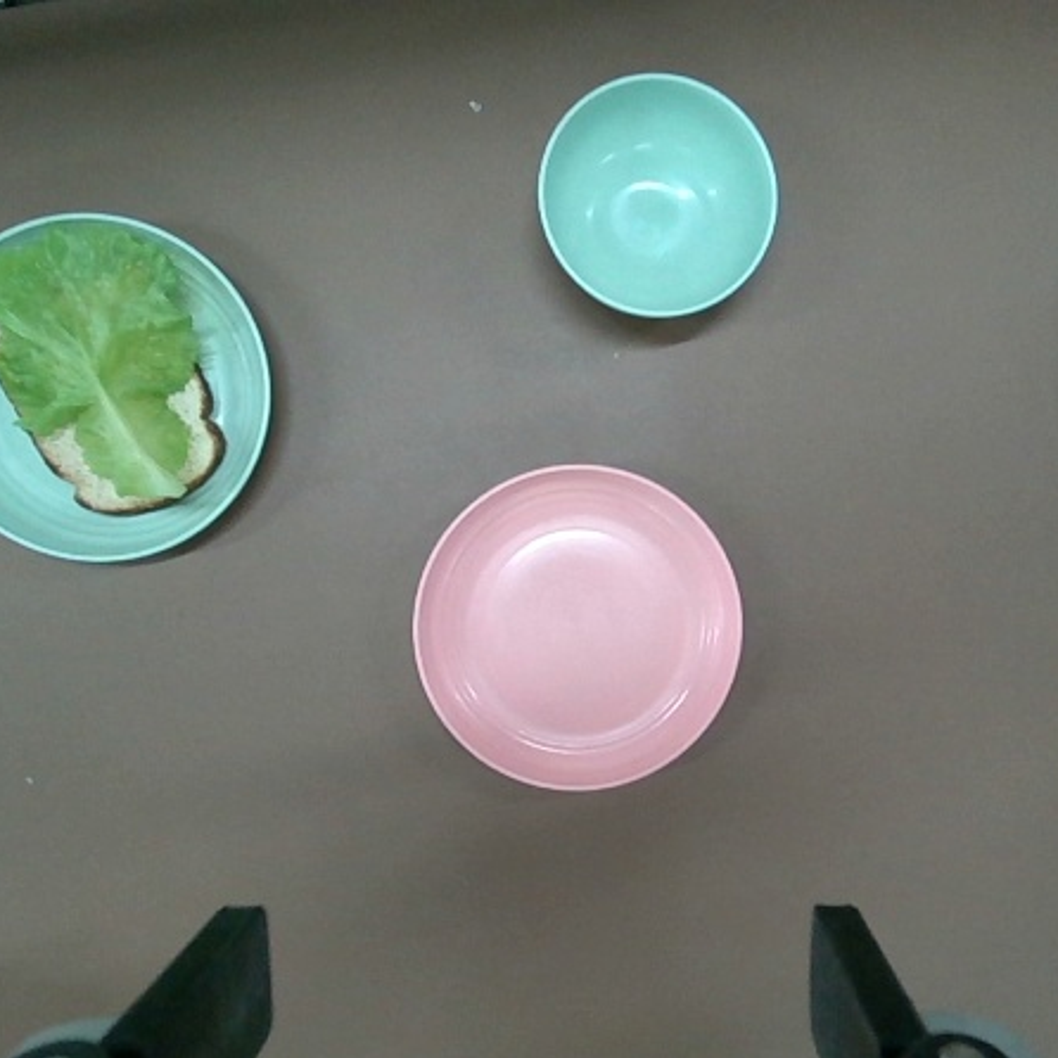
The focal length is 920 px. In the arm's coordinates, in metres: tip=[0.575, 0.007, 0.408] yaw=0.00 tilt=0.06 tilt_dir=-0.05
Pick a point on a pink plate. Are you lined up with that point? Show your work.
Pink plate: pixel (580, 598)
Spot straight below the gripper: (547, 621)
Gap right in the picture ≈ 0.020 m
Gap up in the picture ≈ 0.013 m
Picture right, in the arm's axes = (cos(yaw), sin(yaw)) = (cos(0.00), sin(0.00)) = (1.000, 0.000)
Picture up, in the arm's axes = (-sin(yaw), cos(yaw)) = (0.000, 1.000)
Move = gap right × picture right + gap up × picture up = 0.020 × (1.000, 0.000) + 0.013 × (0.000, 1.000) = (0.020, 0.013) m
Target = tip + move = (0.575, 0.007) + (0.020, 0.013) = (0.595, 0.020) m
Distance to move = √(0.020² + 0.013²) = 0.024 m
Lined up (within 0.02 m)? 0.024 ≥ 0.02, so no
